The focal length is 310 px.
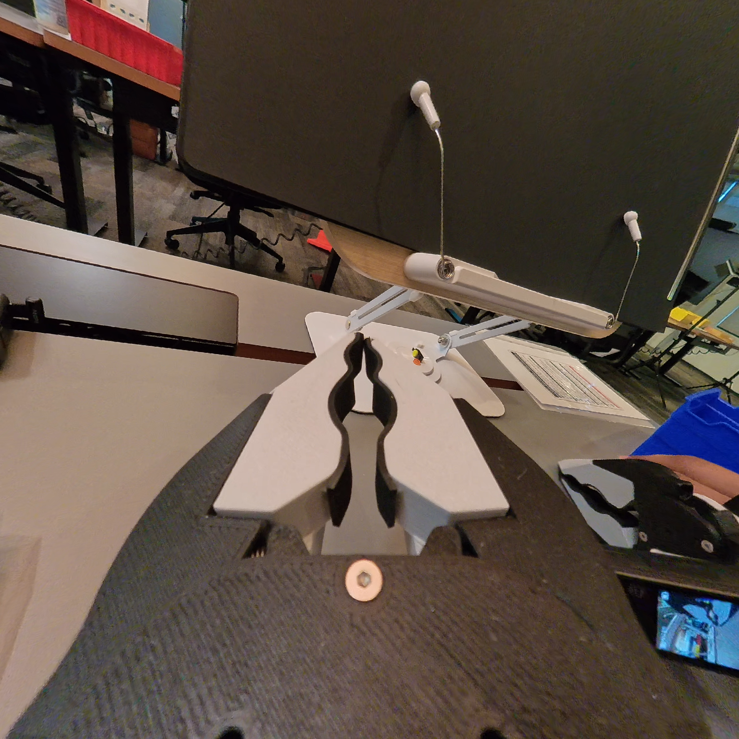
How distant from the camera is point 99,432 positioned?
17.4cm

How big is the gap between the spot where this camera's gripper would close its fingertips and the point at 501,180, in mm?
145

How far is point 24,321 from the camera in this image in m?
0.21

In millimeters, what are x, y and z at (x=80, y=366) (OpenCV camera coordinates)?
(-187, -2, 201)

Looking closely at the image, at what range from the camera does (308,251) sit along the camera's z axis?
8.726 ft

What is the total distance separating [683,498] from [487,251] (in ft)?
0.64

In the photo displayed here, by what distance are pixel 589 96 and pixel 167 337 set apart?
0.36 metres

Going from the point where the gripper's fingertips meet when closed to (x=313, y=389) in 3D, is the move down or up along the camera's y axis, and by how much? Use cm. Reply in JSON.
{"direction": "down", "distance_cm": 2.1}

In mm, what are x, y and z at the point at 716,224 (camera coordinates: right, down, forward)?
(4924, -2059, 4405)

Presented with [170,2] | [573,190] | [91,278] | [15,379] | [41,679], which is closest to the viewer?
[41,679]

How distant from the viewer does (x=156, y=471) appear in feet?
0.56

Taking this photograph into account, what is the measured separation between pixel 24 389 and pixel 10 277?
13.0cm

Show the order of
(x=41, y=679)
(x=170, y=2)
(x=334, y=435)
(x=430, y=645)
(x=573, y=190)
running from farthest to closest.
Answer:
(x=170, y=2)
(x=573, y=190)
(x=41, y=679)
(x=334, y=435)
(x=430, y=645)

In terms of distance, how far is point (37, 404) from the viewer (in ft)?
0.57

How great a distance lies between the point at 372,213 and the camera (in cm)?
16.9

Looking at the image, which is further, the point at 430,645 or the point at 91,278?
the point at 91,278

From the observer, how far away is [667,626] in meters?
0.14

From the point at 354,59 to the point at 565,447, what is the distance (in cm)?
39.5

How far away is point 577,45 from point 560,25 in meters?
0.02

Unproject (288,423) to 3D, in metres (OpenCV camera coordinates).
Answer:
(-0.023, 0.015, 0.086)

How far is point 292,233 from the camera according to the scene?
2.90m

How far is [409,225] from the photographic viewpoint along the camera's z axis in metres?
0.18

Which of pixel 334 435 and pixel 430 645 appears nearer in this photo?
pixel 430 645

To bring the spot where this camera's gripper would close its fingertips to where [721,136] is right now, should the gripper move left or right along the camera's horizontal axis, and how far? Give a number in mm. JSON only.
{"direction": "right", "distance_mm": 329}

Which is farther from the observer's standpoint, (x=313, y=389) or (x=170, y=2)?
(x=170, y=2)

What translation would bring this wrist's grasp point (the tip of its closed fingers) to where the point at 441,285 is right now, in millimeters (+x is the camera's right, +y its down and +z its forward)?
(44, -37, 36)

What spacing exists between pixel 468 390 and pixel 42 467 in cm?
35.7
